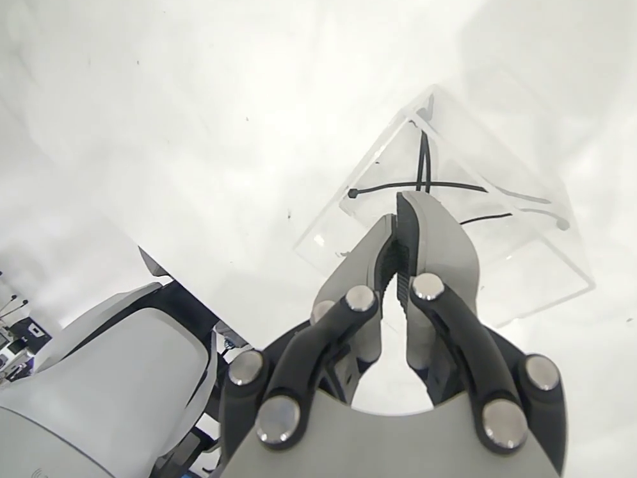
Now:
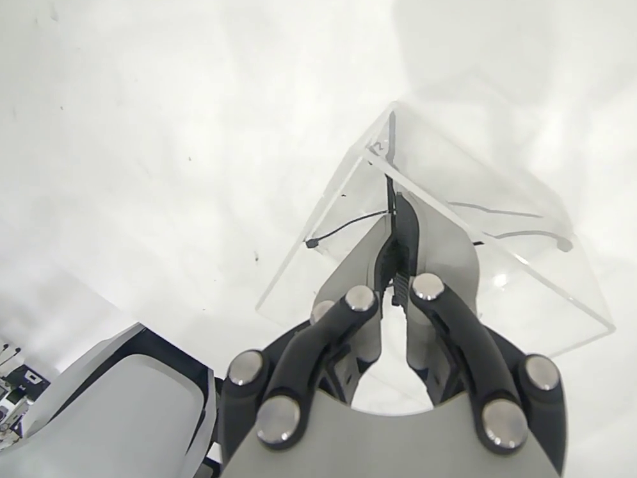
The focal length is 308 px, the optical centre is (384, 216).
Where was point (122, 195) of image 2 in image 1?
[177, 147]
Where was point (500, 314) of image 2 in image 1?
[502, 288]
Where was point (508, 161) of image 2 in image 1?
[524, 145]
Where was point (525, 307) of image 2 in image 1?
[524, 283]
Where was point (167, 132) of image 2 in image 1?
[231, 93]
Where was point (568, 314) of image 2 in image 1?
[562, 293]
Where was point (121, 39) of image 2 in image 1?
[206, 7]
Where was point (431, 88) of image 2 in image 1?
[467, 76]
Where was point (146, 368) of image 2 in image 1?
[158, 321]
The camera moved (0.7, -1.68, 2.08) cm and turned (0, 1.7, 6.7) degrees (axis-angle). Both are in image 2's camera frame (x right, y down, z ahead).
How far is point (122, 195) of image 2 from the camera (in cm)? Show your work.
Same point in image 1: (177, 147)
Lens distortion: too large to triangulate
Depth by eye ≈ 16.9 cm
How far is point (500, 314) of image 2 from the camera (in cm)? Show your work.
Same point in image 1: (502, 288)
Lens distortion: small
Corrected for the turn = (502, 288) rotated by (0, -1.7, -6.7) degrees = (499, 274)
Disparity in y = 274 − 314 = -40 px
Pixels from centre = 274 − 216 = 58 px
Depth = (focal length × move down − pixels from centre × move ahead) / disparity = (308 × (-1.68) − 58 × 2.08) / (-40) = (-517.44 − 120.64) / (-40) = -638.08 / (-40) = 16.0 cm
